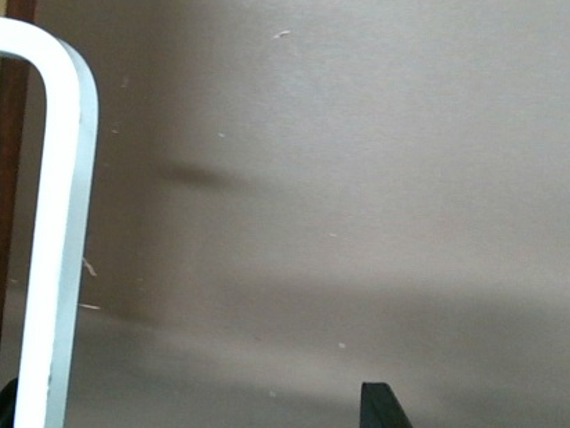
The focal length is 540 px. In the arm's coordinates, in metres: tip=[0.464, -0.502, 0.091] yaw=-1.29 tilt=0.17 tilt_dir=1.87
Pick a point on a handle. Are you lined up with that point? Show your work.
Handle: at (72, 100)
Spot straight below the gripper: (251, 300)
Offset right in the picture: about -0.014 m
Offset up in the picture: about 0.086 m
Picture right, in the arm's axes = (cos(yaw), sin(yaw)) = (cos(-1.29), sin(-1.29)) = (0.277, -0.961)
Picture up, in the arm's axes = (-sin(yaw), cos(yaw)) = (0.961, 0.277)
Move = offset right * picture right + offset up * picture up = -0.014 * (0.277, -0.961) + 0.086 * (0.961, 0.277) = (0.079, 0.037) m
Goal = tip + move = (0.464, -0.502) + (0.079, 0.037) = (0.543, -0.465) m
Length of the move = sqrt(0.079^2 + 0.037^2) = 0.087 m
Lined up (within 0.02 m)? 0.087 >= 0.02, so no
